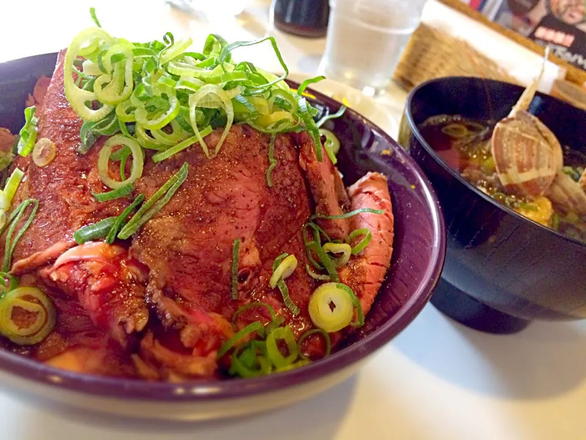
Question: Would the green onion ring at pixel (107, 158) go between two walls 0.024 m apart?
[A] Yes
[B] No
Answer: A

Question: distance from the chopped green onion at pixel (154, 203) to the sliced beef at pixel (217, 228)? Round it.
Answer: 0.02 m.

Question: Tell me how long the chopped green onion at pixel (154, 203) is, end to end.
[A] 0.03 m
[B] 0.02 m
Answer: A

Question: I need the width of the sliced beef at pixel (217, 228).
[A] 0.03 m
[B] 0.01 m
[C] 0.06 m
[D] 0.02 m
Answer: C

Question: Give an estimate of the overall length of the scallion garnish at pixel (176, 91).
[A] 0.15 m
[B] 0.09 m
Answer: B

